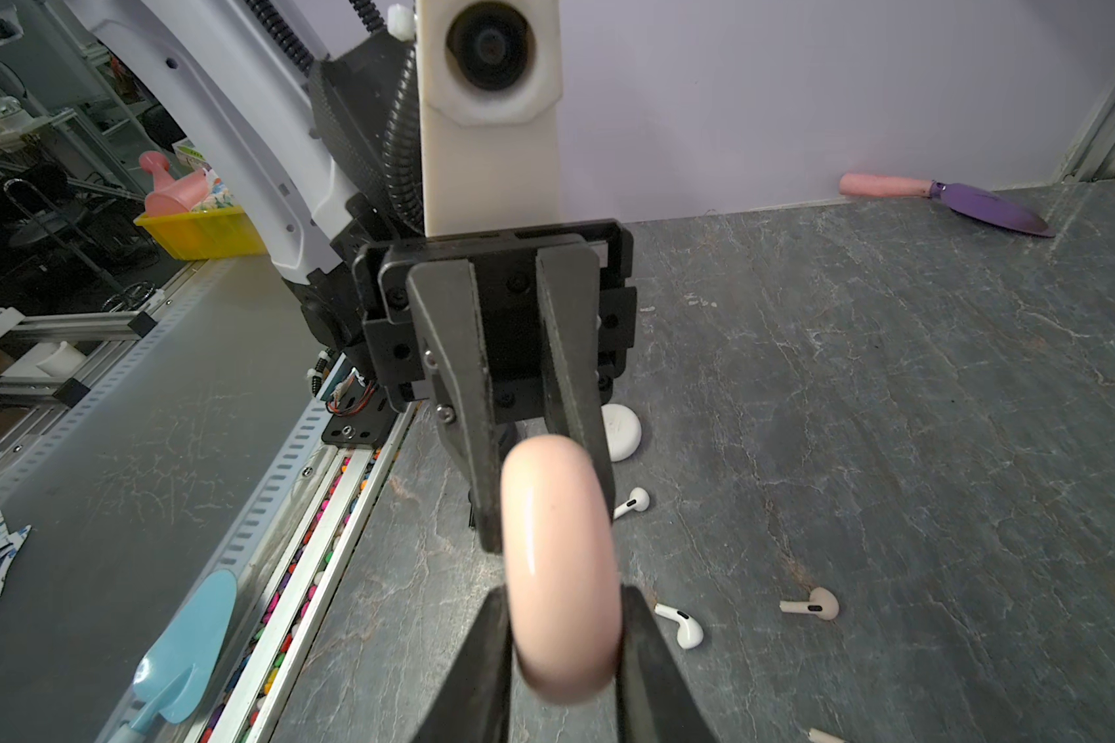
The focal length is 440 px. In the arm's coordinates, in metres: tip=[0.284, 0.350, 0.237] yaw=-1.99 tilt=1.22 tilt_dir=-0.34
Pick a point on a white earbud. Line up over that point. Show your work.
White earbud: at (690, 634)
Going straight down, the gripper lands at: (554, 613)
Offset right in the picture ~ 0.043 m
Offset up in the picture ~ 0.042 m (as if seen from straight overhead; perspective puts the point's pixel below the landing spot)
Picture right, in the arm's axes = (cos(yaw), sin(yaw)) = (cos(-1.99), sin(-1.99)) = (-0.407, -0.913)
Picture up, in the arm's axes = (-sin(yaw), cos(yaw)) = (0.913, -0.407)
Move = offset right * picture right + offset up * picture up = 0.043 * (-0.407, -0.913) + 0.042 * (0.913, -0.407) = (0.021, -0.056) m
Goal = tip + move = (0.284, 0.350) + (0.021, -0.056) = (0.305, 0.294) m
Length of the move = sqrt(0.021**2 + (-0.056)**2) = 0.060 m
Lined up before moving (within 0.02 m)? 0.060 >= 0.02, so no
